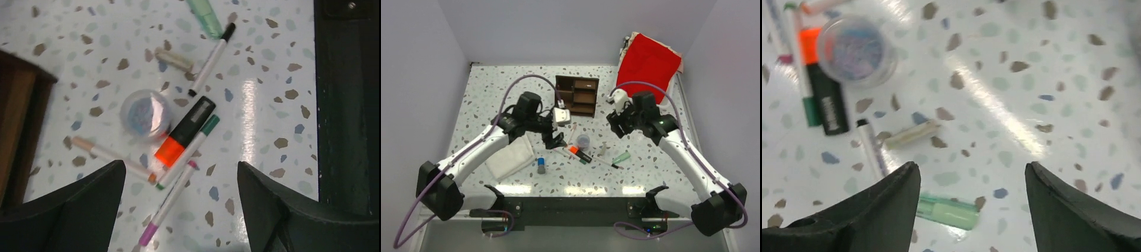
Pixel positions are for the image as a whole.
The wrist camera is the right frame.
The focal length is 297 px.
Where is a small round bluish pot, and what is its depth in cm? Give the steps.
Position in the image: (852, 51)
Opposite edges: (826, 75), (881, 32)
Span in pixels = √((881 - 826)² + (75 - 32)²) = 70 px
Physical span ≈ 6.0 cm
Depth = focal length × physical span / span in pixels = 297 × 6.0 / 70 = 25.5 cm
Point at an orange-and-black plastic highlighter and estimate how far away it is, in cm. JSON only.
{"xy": [820, 81], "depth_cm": 28.7}
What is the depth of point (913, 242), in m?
0.325
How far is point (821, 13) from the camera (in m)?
0.297
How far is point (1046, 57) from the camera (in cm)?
32.4
